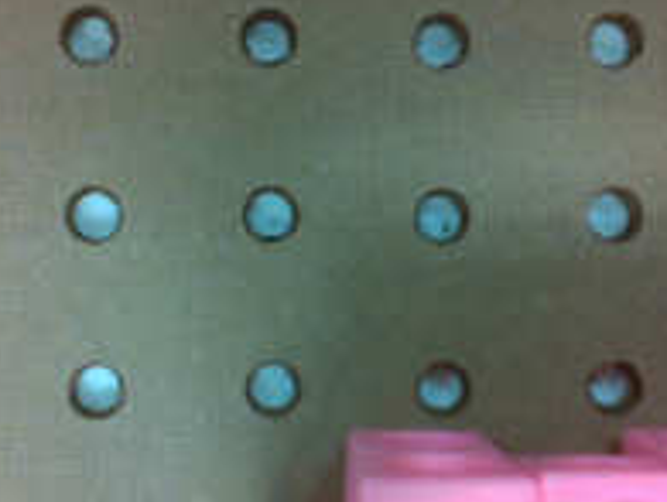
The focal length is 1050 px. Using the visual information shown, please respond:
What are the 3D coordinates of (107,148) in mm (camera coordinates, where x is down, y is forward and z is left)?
(-15, 152, 32)

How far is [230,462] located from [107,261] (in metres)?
0.034

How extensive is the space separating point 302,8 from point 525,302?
5.4 centimetres

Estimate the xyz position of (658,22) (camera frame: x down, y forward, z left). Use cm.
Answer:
(-3.3, 15.7, -4.7)

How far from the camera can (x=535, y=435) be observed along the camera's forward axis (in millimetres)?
154

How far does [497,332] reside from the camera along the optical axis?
0.154 m

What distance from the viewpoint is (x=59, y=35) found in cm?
15.2

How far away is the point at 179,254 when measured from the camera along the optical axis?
0.152 metres

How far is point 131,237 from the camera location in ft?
0.497

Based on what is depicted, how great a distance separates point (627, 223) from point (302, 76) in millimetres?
53

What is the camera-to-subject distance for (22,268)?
15.1 centimetres

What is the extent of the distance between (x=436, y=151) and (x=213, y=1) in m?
0.039

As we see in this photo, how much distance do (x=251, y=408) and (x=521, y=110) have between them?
0.059 meters

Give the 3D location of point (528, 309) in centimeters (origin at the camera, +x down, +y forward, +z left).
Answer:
(0.9, 15.4, -2.9)

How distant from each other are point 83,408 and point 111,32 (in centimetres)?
5.4

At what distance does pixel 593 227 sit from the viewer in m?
0.158

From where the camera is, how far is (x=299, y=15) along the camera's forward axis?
0.504 ft

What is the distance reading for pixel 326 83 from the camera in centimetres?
15.4
